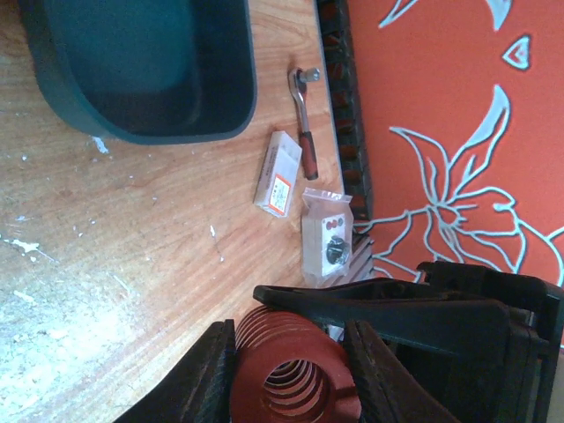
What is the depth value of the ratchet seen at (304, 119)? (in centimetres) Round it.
47 centimeters
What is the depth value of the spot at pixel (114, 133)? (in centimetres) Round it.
20 centimeters
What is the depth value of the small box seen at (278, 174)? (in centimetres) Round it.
42 centimeters
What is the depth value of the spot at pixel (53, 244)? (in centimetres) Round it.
24 centimeters
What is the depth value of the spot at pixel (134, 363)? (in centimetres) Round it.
29 centimeters
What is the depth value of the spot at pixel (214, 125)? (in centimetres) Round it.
30 centimeters
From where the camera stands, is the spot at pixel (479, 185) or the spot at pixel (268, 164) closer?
The spot at pixel (268, 164)
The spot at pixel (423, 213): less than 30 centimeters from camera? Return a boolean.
False
